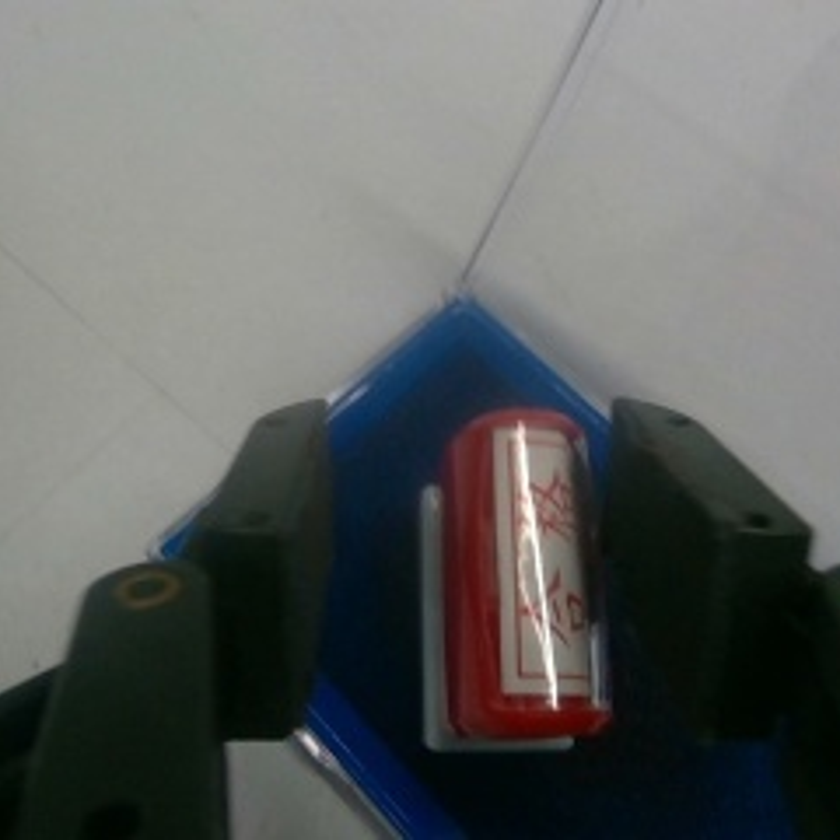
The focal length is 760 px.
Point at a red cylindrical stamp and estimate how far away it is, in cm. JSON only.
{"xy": [523, 617], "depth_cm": 9.0}
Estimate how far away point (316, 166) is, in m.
0.199
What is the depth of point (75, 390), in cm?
17.4
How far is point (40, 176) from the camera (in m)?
0.196
